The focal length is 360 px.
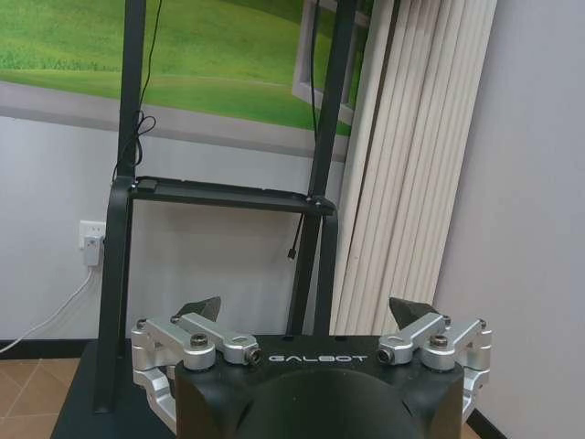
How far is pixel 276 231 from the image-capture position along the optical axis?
1.164 meters

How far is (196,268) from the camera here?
112.3cm

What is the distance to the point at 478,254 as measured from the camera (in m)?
1.080

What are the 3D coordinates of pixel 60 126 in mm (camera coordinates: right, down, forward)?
(-598, -250, 930)

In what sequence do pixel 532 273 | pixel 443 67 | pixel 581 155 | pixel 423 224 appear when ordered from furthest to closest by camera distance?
pixel 423 224
pixel 443 67
pixel 532 273
pixel 581 155

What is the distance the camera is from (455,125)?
1.071 meters

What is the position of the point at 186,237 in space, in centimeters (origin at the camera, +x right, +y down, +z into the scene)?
(-30.9, 4.8, 109.1)

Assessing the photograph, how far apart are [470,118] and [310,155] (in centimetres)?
49.6

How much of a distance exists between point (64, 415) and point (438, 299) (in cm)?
110.9

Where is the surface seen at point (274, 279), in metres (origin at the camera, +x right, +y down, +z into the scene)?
(-0.046, 0.194, 1.203)

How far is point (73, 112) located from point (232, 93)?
422mm

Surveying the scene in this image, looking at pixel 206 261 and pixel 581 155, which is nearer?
pixel 581 155

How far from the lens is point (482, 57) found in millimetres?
1041

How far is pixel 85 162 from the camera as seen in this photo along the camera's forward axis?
966mm

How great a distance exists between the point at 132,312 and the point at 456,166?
3.609ft

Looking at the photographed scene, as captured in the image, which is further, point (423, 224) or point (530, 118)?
point (423, 224)

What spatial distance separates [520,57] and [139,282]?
1.276 meters

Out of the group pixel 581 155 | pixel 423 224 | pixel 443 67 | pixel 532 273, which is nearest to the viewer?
pixel 581 155

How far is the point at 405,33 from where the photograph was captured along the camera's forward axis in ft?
3.205

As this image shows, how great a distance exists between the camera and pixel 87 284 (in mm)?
1045

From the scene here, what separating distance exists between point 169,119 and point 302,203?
44.8cm

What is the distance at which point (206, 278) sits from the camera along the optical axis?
1140 millimetres
